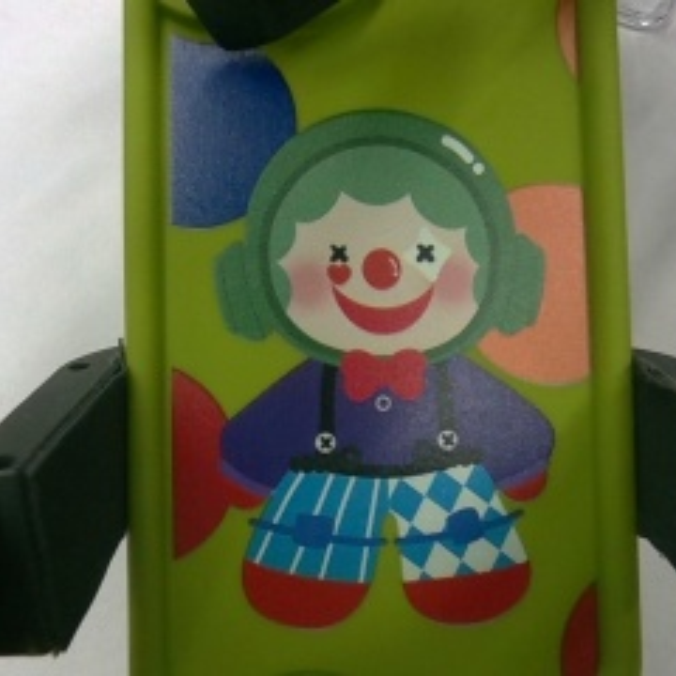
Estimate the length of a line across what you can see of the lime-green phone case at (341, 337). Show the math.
Actual size ≈ 6.7 cm
Opposite edges: (128, 337), (629, 337)
Apparent size = 629 - 128 = 501 px
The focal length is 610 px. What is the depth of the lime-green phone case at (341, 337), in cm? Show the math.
Depth = focal length · actual size / apparent size = 610 · 6.7 / 501 = 8.2 cm
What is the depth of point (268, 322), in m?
0.08
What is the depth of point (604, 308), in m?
0.08
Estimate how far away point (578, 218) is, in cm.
8.3
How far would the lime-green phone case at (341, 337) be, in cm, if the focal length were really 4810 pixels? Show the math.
Depth = focal length · actual size / apparent size = 4810 · 6.7 / 501 = 64.3 cm
